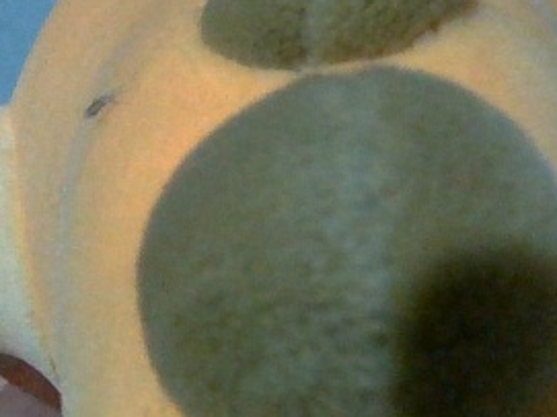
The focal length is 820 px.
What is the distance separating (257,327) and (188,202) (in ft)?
0.035

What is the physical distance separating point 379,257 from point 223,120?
16 millimetres

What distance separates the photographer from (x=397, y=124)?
5.3cm

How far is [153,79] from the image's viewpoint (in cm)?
6.4

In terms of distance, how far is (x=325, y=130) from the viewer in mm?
53

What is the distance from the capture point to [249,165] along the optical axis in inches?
2.13

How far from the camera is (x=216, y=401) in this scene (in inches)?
2.00

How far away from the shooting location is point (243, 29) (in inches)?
2.41

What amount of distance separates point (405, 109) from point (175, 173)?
1.6 centimetres

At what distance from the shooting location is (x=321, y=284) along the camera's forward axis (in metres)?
0.049

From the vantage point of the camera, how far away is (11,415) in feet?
0.544

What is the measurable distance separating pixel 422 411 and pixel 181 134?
0.026 metres

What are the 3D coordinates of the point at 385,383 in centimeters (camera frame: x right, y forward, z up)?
(0.6, 4.9, -1.0)

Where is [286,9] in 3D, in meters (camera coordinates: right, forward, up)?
(0.001, 0.059, 0.014)

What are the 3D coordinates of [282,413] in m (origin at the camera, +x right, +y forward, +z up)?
(0.000, 0.049, -0.013)

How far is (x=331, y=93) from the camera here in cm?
5.6
